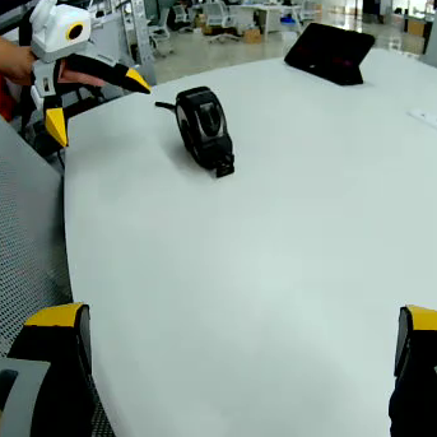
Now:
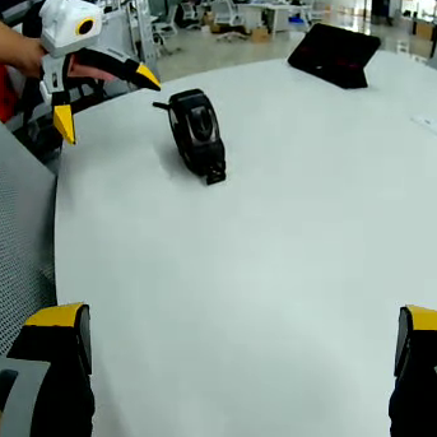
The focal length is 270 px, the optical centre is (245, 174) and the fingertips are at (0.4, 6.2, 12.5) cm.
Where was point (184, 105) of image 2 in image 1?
[192, 101]
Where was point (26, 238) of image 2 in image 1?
[35, 236]
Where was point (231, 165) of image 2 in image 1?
[239, 159]
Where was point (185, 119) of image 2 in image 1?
[194, 115]
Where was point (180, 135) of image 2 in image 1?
[188, 131]
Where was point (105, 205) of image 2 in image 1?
[112, 202]
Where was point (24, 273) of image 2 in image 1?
[35, 271]
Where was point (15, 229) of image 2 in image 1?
[25, 228]
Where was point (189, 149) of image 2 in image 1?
[197, 144]
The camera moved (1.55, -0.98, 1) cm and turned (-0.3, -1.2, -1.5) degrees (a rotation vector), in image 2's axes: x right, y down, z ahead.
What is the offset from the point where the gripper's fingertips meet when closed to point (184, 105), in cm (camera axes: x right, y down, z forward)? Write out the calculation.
Same point in image 1: (192, 101)
Lens distortion: small
Corrected for the turn = (192, 101) rotated by (0.3, 1.2, 1.5) degrees = (200, 98)
Disparity in x = 200 - 184 = 16 px
Pixels from centre = 200 - 245 = -45 px
Depth = (focal length * move right - pixels from centre * move ahead) / disparity = (270 * 1.55 - (-45) * 1) / 16 = (418.5 - (-45)) / 16 = 463.5 / 16 = 29.0 cm
Right of the camera: about -6.9 cm
Down from the camera: about -7.8 cm
Offset = (right, down, depth) - fingertips = (-6.9, -7.8, 29.0) - (0.4, 6.2, 12.5) = (-7.3, -14.0, 16.5) cm
If I closed now, would that point be between the fingertips? no
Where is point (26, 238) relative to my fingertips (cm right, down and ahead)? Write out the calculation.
Same point in image 1: (35, 236)
Lens distortion: too large to triangulate
Estimated depth: about 22.0 cm
Right of the camera: about -24.3 cm
Down from the camera: about 7.1 cm
Offset = (right, down, depth) - fingertips = (-24.3, 7.1, 22.0) - (0.4, 6.2, 12.5) = (-24.7, 0.9, 9.5) cm
If I closed now, would that point be between the fingertips? no
